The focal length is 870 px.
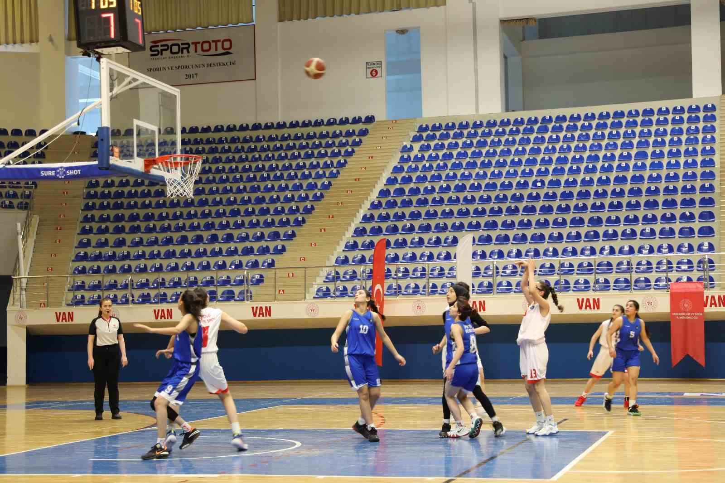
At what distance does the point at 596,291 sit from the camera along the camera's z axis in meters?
21.1

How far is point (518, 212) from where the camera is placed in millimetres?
24875

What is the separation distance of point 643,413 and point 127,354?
16173 millimetres

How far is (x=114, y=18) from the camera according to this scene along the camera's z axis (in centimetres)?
1669

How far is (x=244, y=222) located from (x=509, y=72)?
41.7 feet

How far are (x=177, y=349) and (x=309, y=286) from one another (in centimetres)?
1413

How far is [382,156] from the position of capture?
29.7m

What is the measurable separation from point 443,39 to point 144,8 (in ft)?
38.9

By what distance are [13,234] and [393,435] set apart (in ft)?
66.6

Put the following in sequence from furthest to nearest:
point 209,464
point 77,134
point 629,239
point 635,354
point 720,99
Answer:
point 77,134 > point 720,99 > point 629,239 > point 635,354 > point 209,464

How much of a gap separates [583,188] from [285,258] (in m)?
9.03

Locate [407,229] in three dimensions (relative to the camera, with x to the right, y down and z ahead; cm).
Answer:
(130, -35, 2527)

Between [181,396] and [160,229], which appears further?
[160,229]

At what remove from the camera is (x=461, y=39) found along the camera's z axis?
3091 centimetres

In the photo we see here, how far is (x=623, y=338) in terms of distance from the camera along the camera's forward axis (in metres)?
14.1

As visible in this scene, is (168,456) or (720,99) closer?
(168,456)

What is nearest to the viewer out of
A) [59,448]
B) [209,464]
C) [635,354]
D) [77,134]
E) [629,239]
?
[209,464]

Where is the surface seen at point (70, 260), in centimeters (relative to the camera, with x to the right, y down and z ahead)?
(-925, 61, 2755)

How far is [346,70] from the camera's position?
32.2 m

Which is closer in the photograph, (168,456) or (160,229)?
(168,456)

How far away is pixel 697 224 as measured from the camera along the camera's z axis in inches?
909

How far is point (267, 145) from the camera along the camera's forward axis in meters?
31.1

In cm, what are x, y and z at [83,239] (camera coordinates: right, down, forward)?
(-909, -8, 2825)
